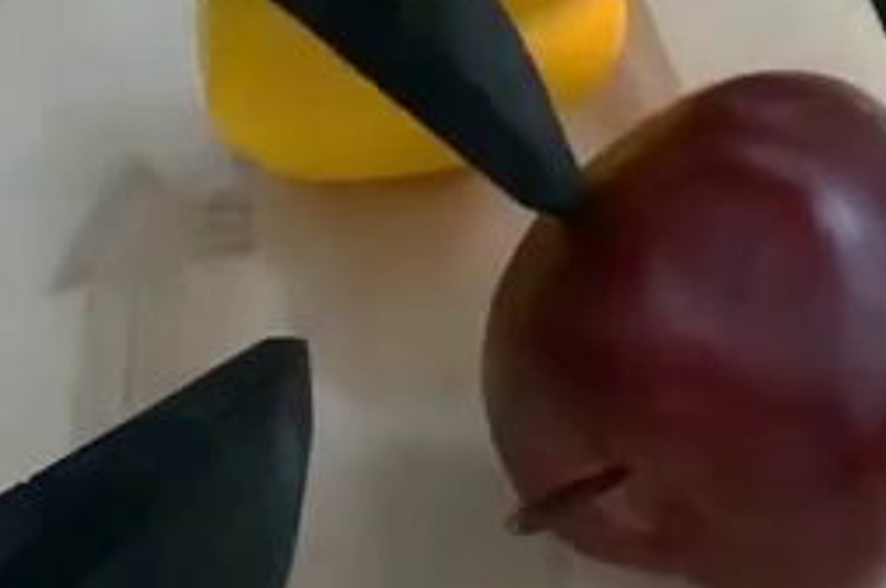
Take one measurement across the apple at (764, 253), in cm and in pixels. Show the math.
Real span ~ 6.8 cm
Edge pixels: (653, 571), (826, 80)
Span in pixels = sqrt((826 - 653)**2 + (571 - 80)**2) = 521 px
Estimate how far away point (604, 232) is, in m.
0.141
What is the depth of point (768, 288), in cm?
13.3
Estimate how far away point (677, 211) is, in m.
0.138
